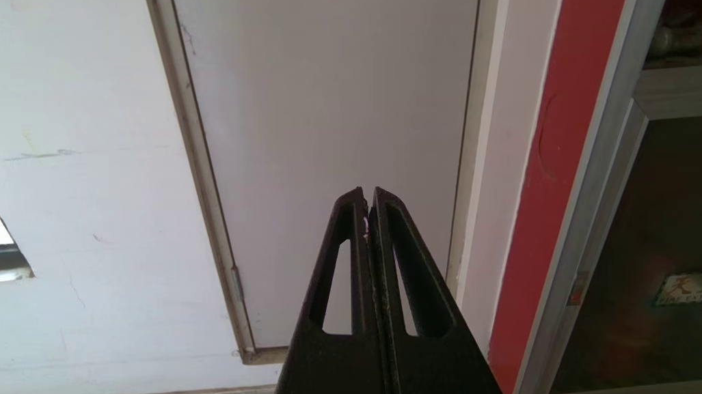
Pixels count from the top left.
Question: Which is nearest the camera out of the point at 6,254 and the white door @ 327,107?
Answer: the white door @ 327,107

Question: Let me know the depth of the point at 542,106. Give it in cm.
Answer: 81.5 centimetres

Question: What is the depth value of the point at 181,300? Give it in cm.
Answer: 103.5 centimetres

Question: For this image, determine the depth of the point at 511,155. Give it in cm.
Answer: 87.3 centimetres

Question: How distant is the white door @ 327,107 from the point at 181,300? Give it in cm.
Answer: 58.3 centimetres

